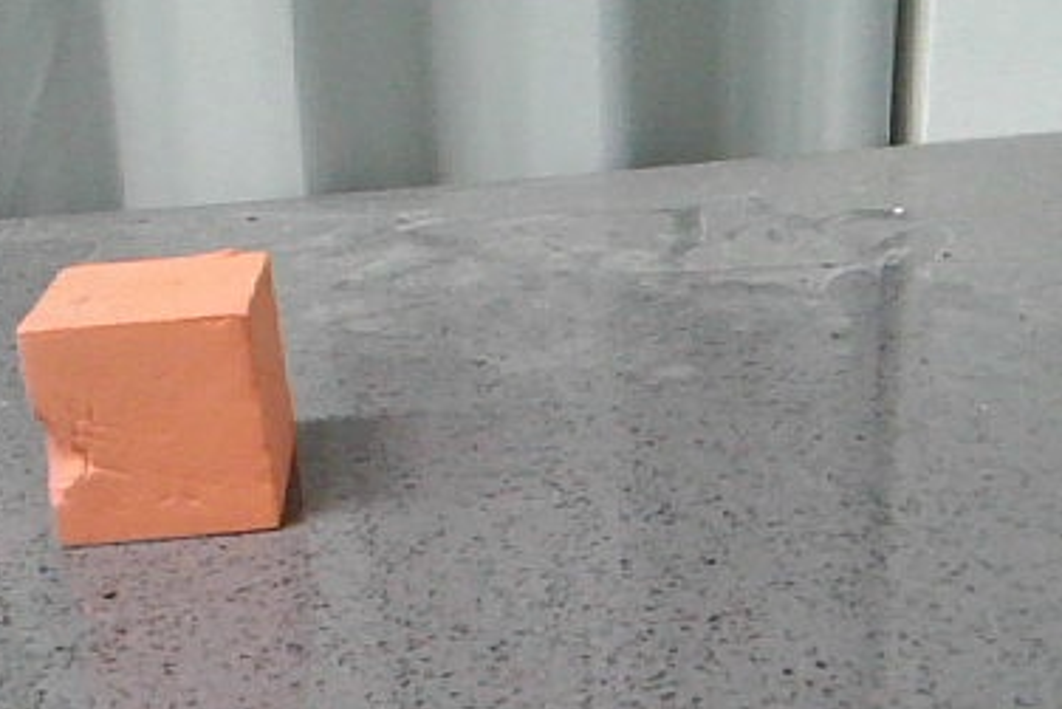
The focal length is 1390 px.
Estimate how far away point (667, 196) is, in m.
0.665
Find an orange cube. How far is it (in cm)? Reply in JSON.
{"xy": [153, 360], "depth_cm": 35.2}
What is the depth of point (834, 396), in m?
0.426
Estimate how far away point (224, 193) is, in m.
0.734
